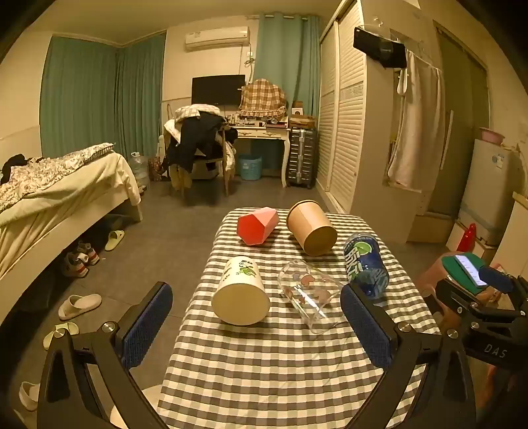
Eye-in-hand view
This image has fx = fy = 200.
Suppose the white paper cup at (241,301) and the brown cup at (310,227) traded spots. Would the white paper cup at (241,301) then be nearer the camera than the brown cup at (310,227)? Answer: no
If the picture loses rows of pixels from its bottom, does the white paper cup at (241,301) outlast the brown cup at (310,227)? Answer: no
